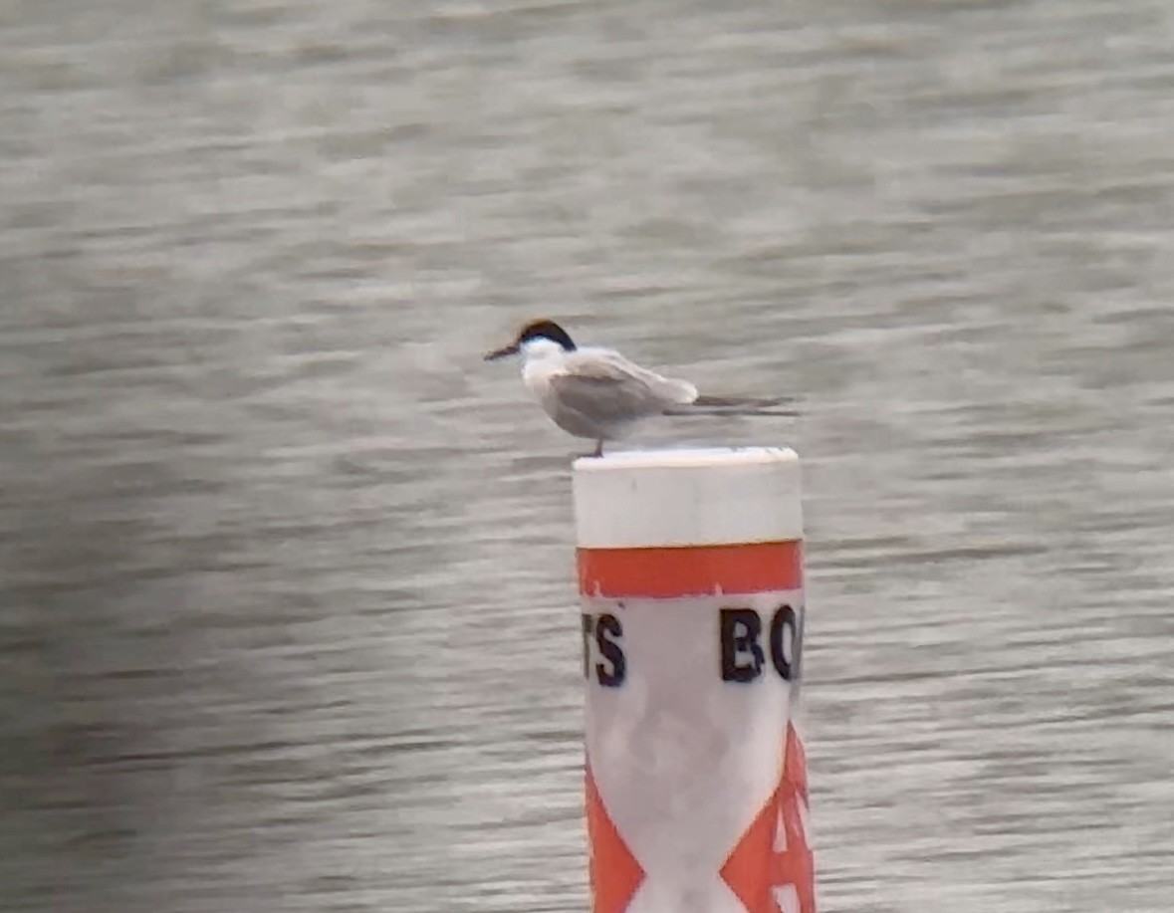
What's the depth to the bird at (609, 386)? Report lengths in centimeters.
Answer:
Depth: 190.3 cm.
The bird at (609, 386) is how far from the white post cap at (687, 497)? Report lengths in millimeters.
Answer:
They're about 189 mm apart.
